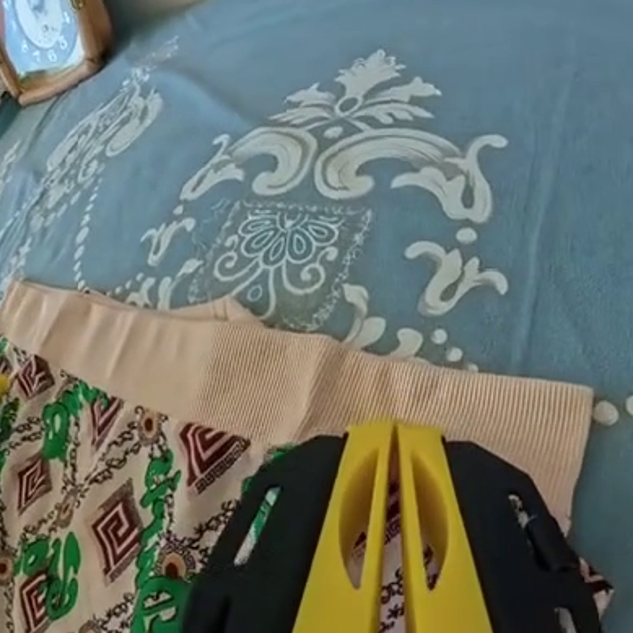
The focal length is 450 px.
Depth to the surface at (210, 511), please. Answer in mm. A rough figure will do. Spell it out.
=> Two hundred thirty millimetres
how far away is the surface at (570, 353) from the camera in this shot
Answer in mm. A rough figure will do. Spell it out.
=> Two hundred one millimetres
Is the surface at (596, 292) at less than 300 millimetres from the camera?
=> Yes
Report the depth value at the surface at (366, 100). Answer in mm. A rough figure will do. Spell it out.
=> Three hundred seventy-two millimetres
